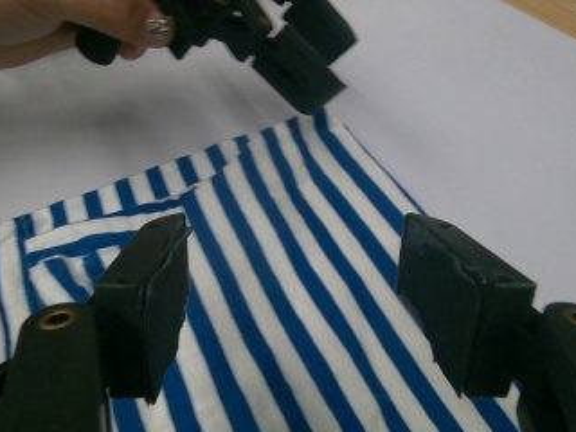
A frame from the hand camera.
Input: Which of the spot at [238, 326] and the spot at [27, 166] is at the front, depth-wise? Return JSON.
Output: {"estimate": "spot at [238, 326]"}
Input: what depth is the spot at [103, 173] at
(in centimetres) Return JSON.
Output: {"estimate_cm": 23}
Input: is the spot at [497, 60] more distant from the lens than the spot at [441, 211]
Return JSON.
Output: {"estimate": true}
